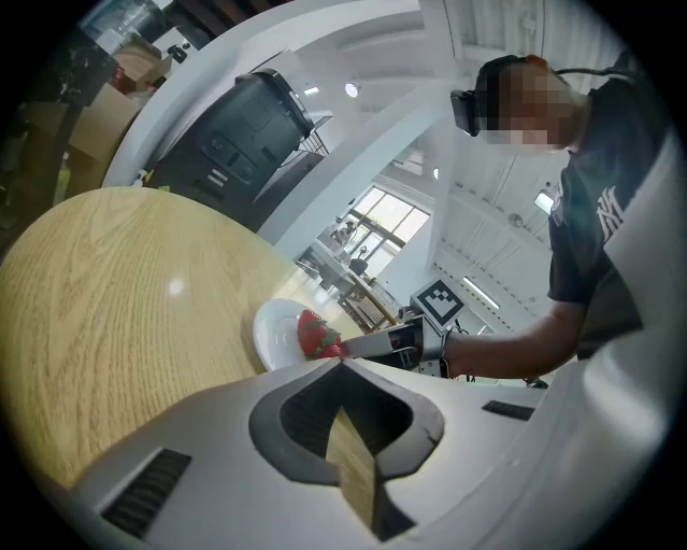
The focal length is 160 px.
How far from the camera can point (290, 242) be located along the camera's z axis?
2.793 ft

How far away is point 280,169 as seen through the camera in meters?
1.19

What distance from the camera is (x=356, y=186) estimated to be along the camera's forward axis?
87.3 centimetres

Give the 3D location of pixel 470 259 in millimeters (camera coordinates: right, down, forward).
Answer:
(2978, -354, 3238)

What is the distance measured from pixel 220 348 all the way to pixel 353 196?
38.50 inches

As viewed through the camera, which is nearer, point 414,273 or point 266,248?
point 266,248

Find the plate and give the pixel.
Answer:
(275, 332)

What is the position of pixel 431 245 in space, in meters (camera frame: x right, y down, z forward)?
(2.236, -0.739, 3.791)

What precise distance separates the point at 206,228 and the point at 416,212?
5.51m

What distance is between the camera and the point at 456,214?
98.22 inches

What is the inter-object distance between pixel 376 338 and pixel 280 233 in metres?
0.77

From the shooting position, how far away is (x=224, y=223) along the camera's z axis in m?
0.30

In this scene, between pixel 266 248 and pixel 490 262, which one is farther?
pixel 490 262

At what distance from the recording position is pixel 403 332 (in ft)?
0.66

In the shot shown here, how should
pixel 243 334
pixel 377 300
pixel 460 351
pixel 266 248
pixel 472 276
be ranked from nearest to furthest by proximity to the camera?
pixel 243 334, pixel 460 351, pixel 266 248, pixel 377 300, pixel 472 276

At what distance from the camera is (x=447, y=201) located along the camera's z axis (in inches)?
88.70

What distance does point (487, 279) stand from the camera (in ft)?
10.14

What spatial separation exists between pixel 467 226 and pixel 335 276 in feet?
9.68
